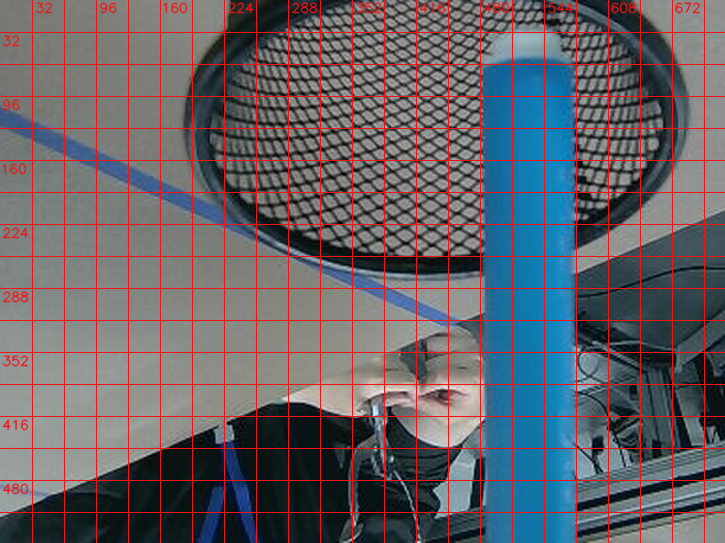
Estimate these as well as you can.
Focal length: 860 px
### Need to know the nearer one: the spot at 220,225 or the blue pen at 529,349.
That would be the blue pen at 529,349.

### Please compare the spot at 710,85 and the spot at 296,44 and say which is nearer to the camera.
That's the spot at 296,44.

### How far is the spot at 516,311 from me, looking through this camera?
Maybe 11.3 cm.

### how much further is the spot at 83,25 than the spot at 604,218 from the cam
8.4 cm.

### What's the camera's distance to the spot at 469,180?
The spot at 469,180 sits about 20.2 cm away.

